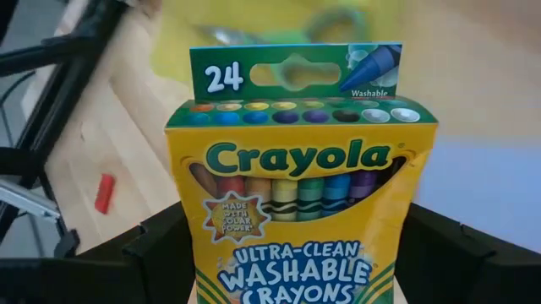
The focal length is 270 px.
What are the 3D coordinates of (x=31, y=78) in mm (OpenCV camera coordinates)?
(-424, -136, 490)

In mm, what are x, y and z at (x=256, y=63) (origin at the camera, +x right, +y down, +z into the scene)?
(-3, -27, 82)

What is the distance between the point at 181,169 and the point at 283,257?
39 millimetres

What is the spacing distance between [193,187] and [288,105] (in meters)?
0.033

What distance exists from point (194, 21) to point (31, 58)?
22.8cm

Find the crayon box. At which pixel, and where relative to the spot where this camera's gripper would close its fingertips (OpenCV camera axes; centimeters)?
(300, 203), offset (-0.2, -0.5, -3.5)

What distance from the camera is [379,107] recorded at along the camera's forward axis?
0.074m

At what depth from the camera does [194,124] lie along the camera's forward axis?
6.7cm

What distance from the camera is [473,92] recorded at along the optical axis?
16.7 cm

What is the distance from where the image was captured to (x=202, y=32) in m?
0.291

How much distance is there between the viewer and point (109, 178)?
0.342m

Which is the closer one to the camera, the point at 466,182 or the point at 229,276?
the point at 229,276

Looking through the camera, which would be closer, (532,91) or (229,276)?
(229,276)

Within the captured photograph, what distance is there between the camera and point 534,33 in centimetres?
15.7

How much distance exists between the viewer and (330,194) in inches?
2.90

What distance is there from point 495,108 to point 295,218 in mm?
159

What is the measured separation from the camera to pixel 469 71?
17.0 centimetres
